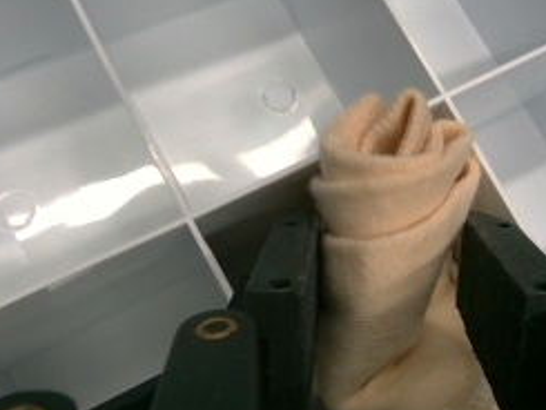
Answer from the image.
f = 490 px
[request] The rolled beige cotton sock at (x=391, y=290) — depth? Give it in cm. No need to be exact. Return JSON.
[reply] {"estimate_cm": 8}
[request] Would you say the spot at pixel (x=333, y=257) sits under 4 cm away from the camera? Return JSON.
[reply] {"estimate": false}
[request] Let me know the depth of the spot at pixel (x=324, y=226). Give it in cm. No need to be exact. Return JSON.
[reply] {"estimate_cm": 9}
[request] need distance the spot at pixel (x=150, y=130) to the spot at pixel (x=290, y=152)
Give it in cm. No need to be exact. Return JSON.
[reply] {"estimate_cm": 4}
